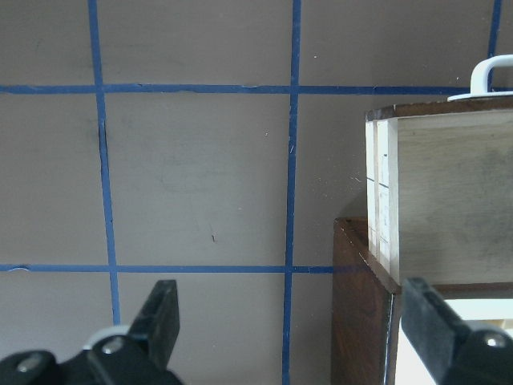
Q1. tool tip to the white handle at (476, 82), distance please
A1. About 0.260 m.

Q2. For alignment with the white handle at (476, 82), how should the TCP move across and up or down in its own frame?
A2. Right 0.162 m, up 0.096 m.

